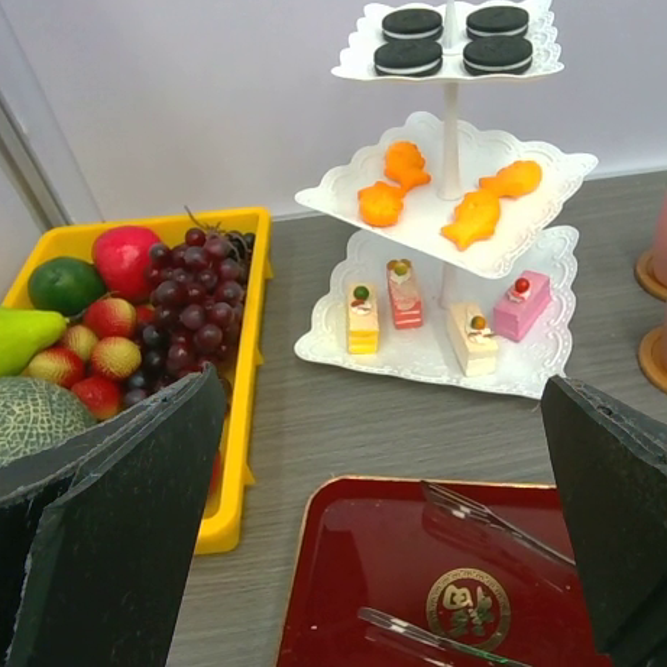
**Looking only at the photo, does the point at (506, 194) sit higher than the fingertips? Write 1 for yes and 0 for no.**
1

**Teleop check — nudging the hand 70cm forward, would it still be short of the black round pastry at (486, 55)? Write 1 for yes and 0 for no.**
0

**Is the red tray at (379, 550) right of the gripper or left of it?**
left

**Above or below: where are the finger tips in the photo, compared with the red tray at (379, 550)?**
above

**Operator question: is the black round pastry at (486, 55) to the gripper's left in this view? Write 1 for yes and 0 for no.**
0

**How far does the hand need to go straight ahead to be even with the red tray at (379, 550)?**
about 5.3cm

